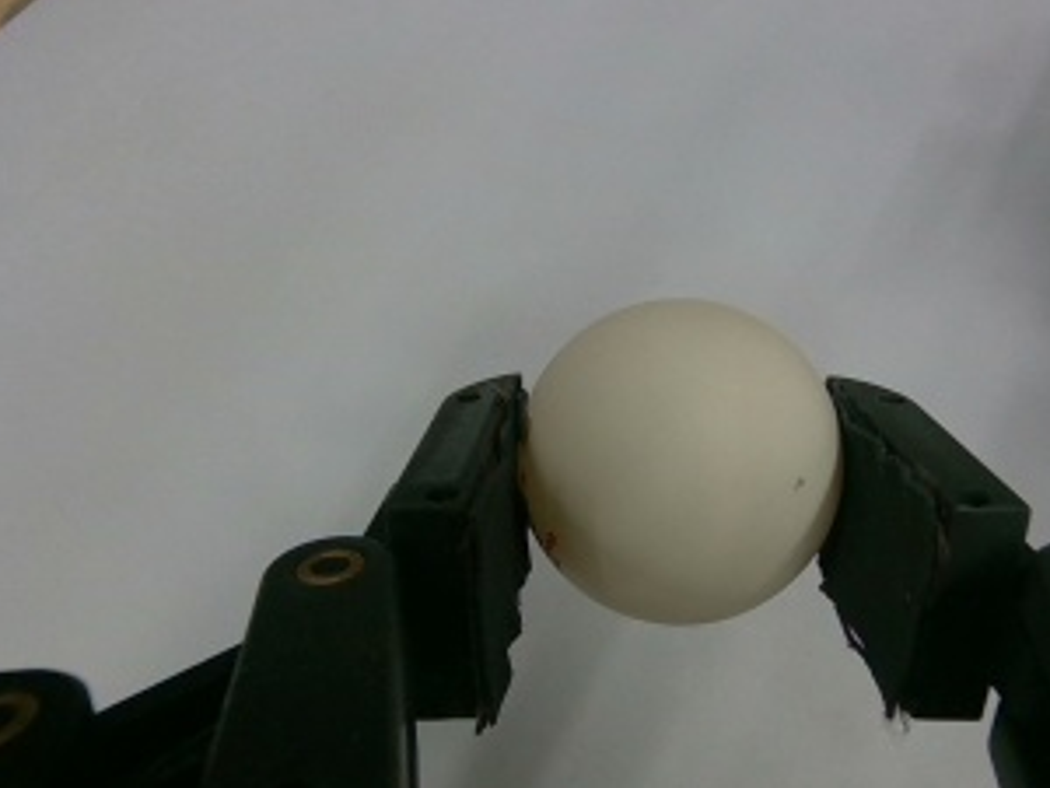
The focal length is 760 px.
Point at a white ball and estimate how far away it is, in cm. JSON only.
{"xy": [680, 443], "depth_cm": 7.2}
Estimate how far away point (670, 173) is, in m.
0.241
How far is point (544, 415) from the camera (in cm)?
8.0
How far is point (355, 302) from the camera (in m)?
0.223
